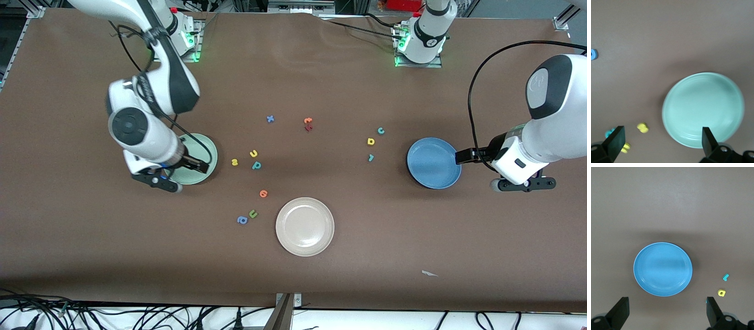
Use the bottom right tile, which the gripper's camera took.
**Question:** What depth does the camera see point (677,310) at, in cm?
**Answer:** 51 centimeters.

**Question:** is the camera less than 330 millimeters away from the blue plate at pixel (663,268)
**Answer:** No.

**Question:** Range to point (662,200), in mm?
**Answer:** 408 millimeters.

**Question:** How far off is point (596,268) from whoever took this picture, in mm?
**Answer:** 474 millimeters.

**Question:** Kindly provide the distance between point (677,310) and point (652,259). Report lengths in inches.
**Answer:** 9 inches.

